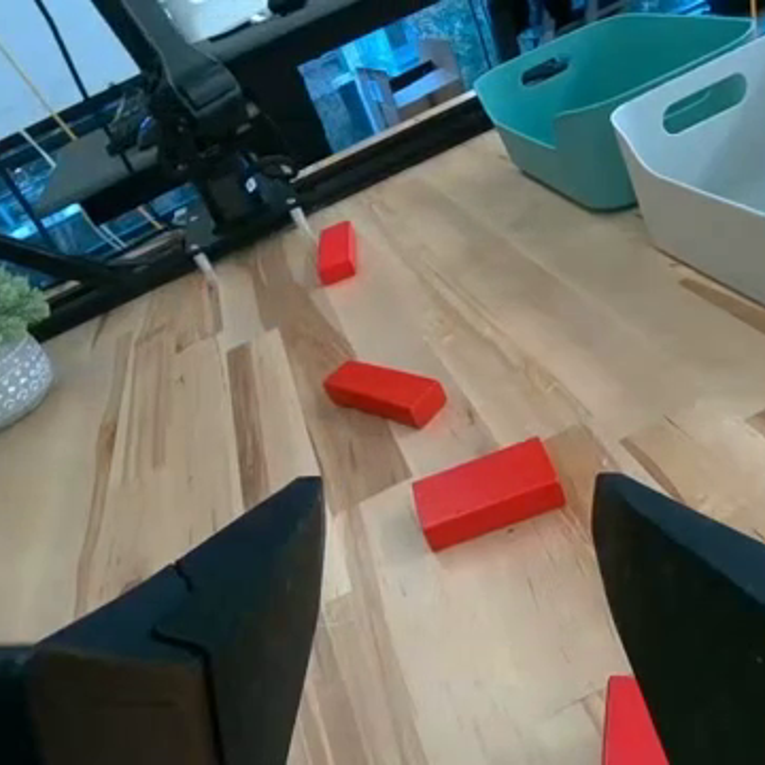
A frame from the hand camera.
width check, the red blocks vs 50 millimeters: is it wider Nope.
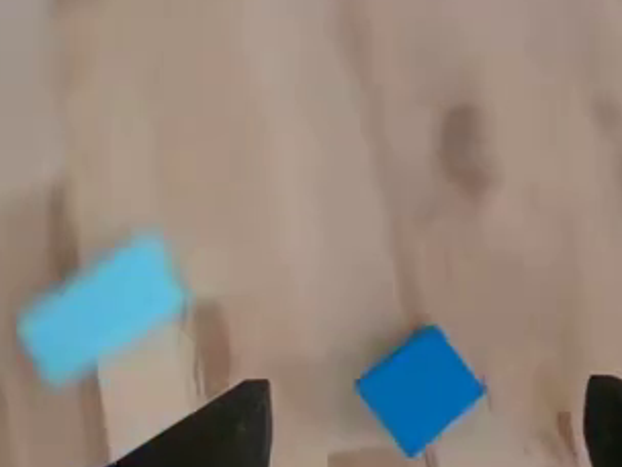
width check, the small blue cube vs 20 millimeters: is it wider Yep.
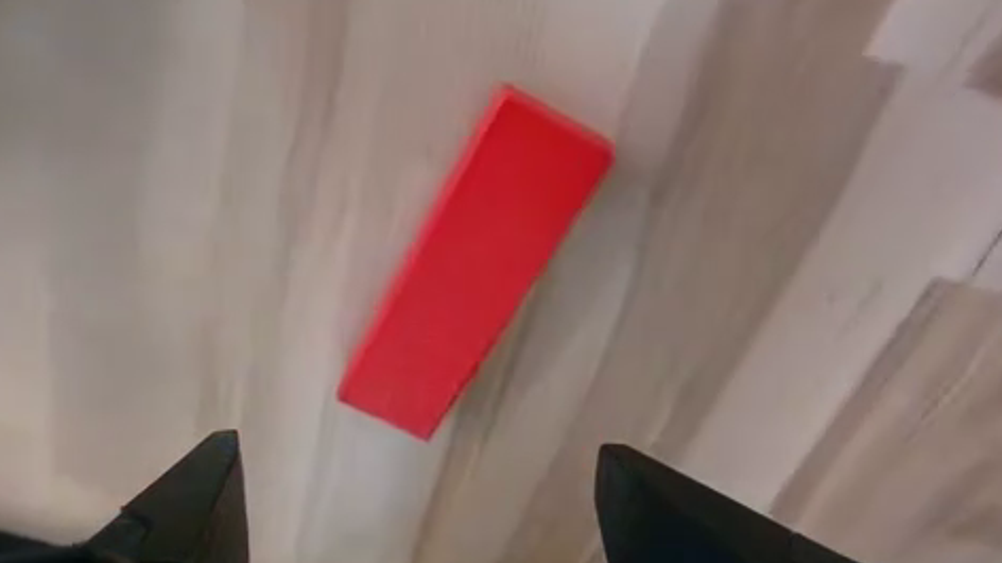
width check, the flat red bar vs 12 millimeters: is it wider Yep.
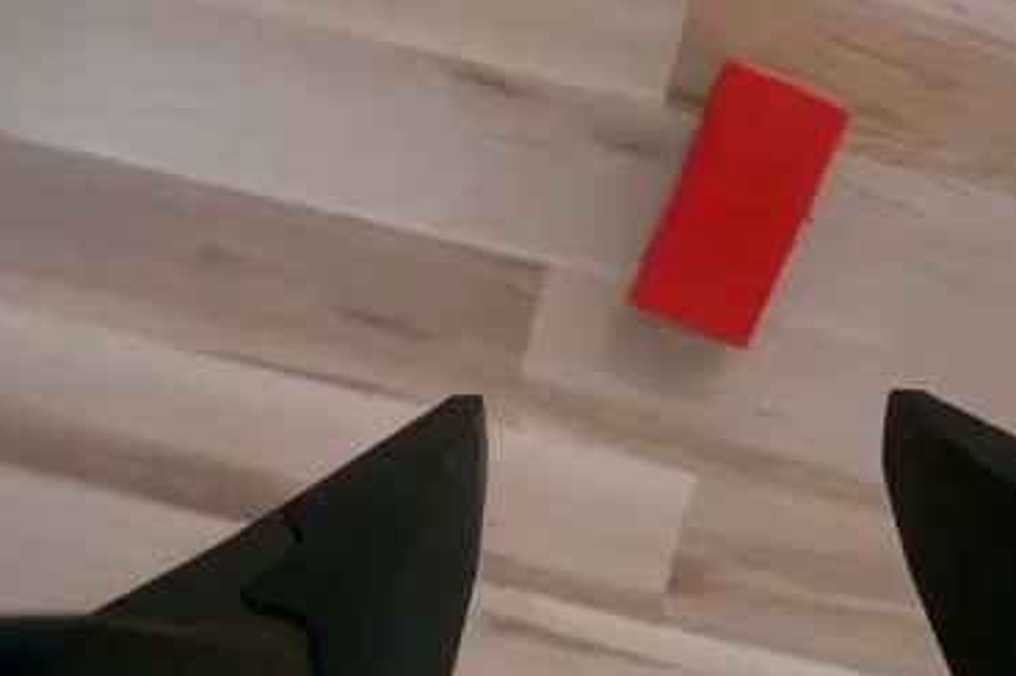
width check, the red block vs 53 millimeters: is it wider Nope.
